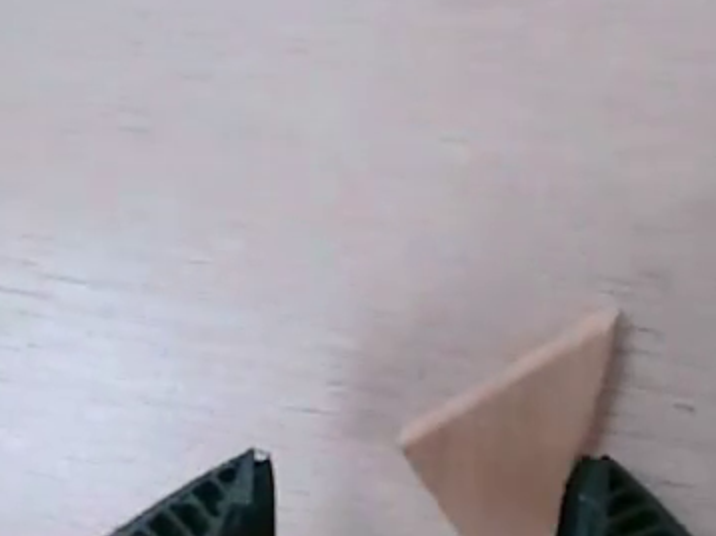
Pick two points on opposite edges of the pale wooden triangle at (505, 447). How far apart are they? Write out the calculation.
Actual size ≈ 2.4 cm
Edge pixels: (415, 421), (570, 466)
Size in the image = √((570 - 415)² + (466 - 421)²) = 161 px
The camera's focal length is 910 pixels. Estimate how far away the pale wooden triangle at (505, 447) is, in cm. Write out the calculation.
Distance from the camera = focal length × actual size / size in the image = 910 × 2.4 / 161 = 13.6 cm
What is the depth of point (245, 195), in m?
0.137
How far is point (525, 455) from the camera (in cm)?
13.3
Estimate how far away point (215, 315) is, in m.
0.143
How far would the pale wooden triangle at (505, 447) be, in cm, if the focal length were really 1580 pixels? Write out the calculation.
Distance from the camera = focal length × actual size / size in the image = 1580 × 2.4 / 161 = 23.6 cm
